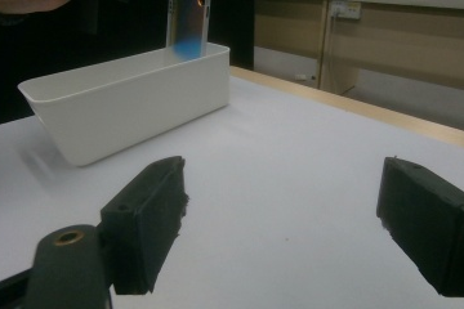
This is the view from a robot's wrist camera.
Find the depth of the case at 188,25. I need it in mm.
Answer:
428 mm
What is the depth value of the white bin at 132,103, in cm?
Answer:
35.7 cm
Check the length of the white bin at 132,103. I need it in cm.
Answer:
25.9 cm
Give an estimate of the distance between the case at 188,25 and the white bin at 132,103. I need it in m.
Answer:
0.161 m
